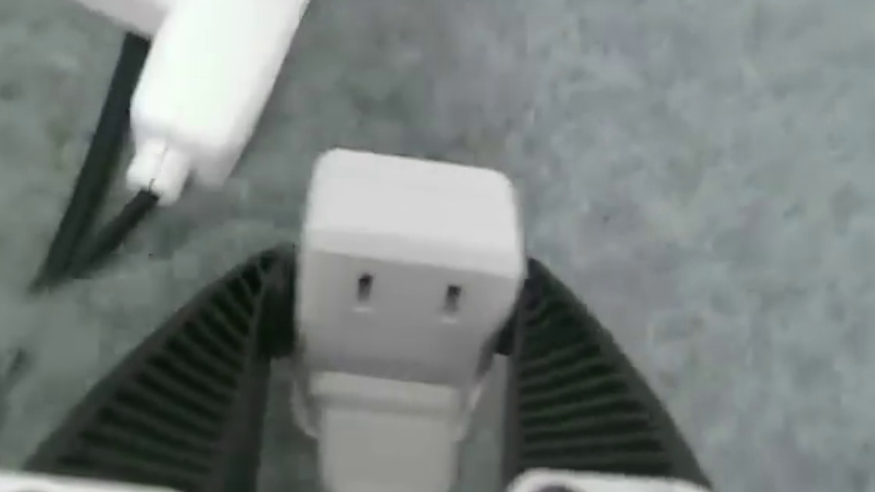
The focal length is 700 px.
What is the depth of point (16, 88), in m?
0.138
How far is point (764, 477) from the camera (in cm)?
17.7
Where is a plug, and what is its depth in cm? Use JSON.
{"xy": [226, 32], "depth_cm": 12.8}
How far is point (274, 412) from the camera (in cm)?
13.8
